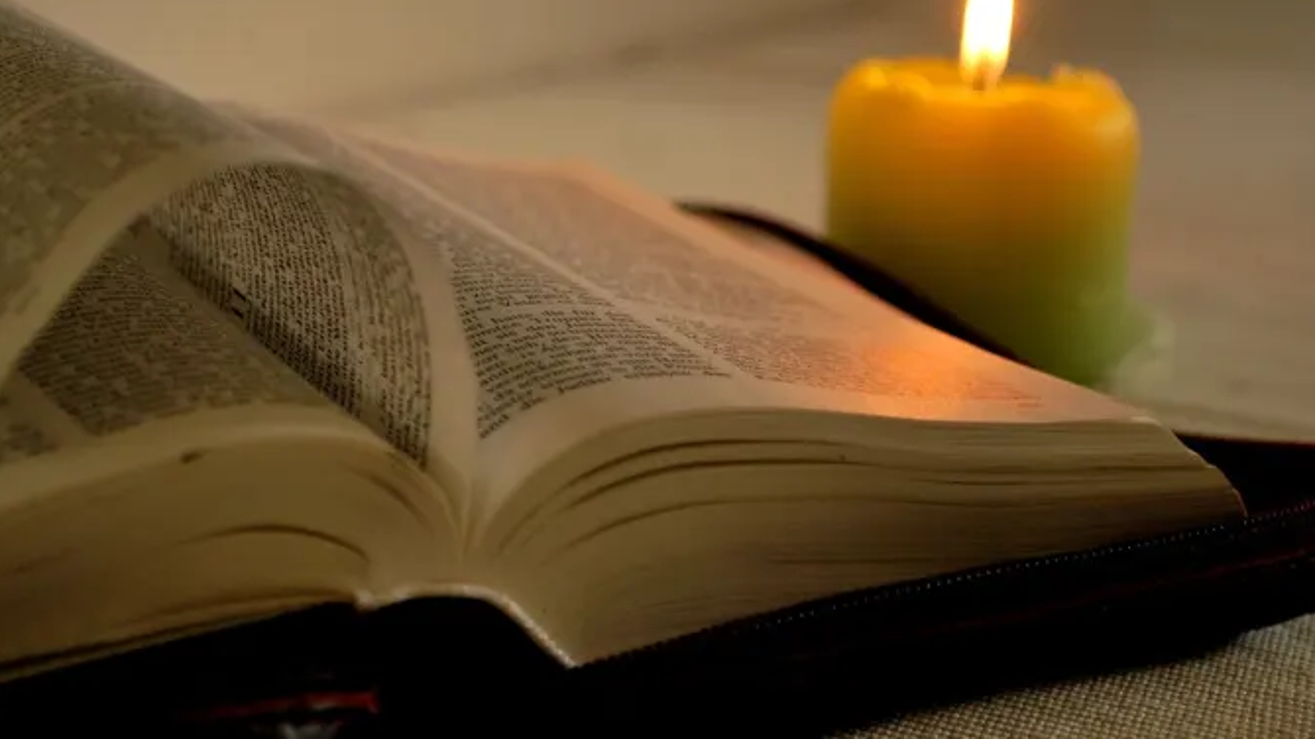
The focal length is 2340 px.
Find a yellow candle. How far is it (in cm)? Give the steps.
Position in the image: (993, 189)
Endpoints: (903, 59), (1115, 362)
Apparent size = √((1115 − 903)² + (362 − 59)²) = 370 px
Real size ≈ 8.3 cm
Distance = focal length × real size / apparent size = 2340 × 8.3 / 370 = 52.5 cm
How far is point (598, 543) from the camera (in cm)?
38.3
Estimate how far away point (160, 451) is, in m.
0.36
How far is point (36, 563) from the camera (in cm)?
35.7
